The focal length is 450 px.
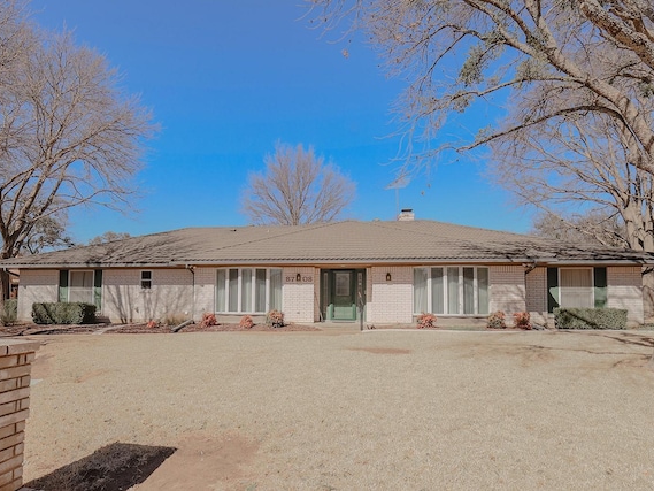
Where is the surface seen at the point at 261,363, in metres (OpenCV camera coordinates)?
(-1.36, 2.46, 9.28)

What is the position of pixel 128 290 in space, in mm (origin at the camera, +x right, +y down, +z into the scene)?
(-8423, 1901, 18740)

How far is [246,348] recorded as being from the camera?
1121cm

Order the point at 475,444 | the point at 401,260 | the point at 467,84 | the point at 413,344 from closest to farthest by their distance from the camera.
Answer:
the point at 475,444, the point at 467,84, the point at 413,344, the point at 401,260

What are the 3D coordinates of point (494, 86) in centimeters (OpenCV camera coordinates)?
(353, -334, 955)

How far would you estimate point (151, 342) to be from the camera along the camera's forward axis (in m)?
12.6

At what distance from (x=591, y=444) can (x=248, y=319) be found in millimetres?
12938

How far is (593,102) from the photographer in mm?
9849

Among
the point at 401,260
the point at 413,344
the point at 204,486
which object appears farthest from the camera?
the point at 401,260

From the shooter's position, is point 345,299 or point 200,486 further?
point 345,299

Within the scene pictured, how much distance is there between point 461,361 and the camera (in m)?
9.21

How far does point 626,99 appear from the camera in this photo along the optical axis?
867 centimetres

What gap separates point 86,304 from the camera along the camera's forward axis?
59.1 feet

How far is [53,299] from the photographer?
62.2 ft

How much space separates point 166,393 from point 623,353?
9249 mm

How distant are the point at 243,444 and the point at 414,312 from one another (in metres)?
12.5

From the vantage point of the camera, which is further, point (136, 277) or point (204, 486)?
point (136, 277)

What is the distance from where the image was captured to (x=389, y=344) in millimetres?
11662

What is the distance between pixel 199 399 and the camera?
661cm

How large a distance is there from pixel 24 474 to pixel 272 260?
12.9m

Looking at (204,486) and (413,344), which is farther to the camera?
(413,344)

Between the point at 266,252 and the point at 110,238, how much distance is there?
4761 cm

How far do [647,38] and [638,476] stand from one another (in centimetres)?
760
